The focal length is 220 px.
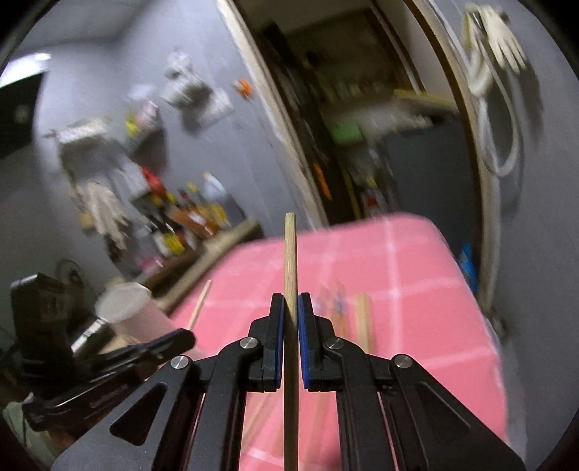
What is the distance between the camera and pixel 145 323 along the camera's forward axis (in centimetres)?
20.0

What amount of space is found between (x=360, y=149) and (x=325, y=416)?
76.74 inches

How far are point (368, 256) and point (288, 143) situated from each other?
0.567m

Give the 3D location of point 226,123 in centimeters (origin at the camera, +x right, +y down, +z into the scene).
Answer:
(-23.9, -46.3, 76.2)

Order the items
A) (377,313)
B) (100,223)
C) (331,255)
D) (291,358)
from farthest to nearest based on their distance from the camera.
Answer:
(100,223) → (331,255) → (377,313) → (291,358)

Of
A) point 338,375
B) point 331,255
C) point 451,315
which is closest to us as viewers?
point 338,375

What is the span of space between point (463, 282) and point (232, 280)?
40.0cm

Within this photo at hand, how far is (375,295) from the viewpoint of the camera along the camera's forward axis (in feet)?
0.854

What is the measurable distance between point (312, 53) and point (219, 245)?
6.276 feet

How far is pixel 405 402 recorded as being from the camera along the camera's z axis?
1.77 inches

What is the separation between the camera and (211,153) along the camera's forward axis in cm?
84.5

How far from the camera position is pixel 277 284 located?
36.5 centimetres

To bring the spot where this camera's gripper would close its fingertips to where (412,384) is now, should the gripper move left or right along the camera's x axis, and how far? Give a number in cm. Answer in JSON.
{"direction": "right", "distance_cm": 3.7}

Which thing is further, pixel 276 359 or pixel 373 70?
pixel 373 70

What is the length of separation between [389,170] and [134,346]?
3.991 feet

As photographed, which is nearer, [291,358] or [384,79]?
[291,358]

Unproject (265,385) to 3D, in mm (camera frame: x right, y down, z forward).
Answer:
(-7, 48, 63)

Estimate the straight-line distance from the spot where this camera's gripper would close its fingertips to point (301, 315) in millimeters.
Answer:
30

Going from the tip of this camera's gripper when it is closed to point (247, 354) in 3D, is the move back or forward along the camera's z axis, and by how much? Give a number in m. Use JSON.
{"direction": "back", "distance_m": 0.057}

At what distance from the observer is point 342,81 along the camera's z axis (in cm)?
153.8

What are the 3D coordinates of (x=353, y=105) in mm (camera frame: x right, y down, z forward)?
(582, -1191, 1627)

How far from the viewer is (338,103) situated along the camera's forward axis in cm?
165.1

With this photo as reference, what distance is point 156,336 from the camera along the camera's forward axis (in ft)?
0.687

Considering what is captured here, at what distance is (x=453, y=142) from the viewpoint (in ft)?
2.602

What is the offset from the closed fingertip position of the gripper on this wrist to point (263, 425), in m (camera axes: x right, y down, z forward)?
(-0.024, 0.137, 0.027)

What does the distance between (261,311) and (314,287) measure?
0.286 ft
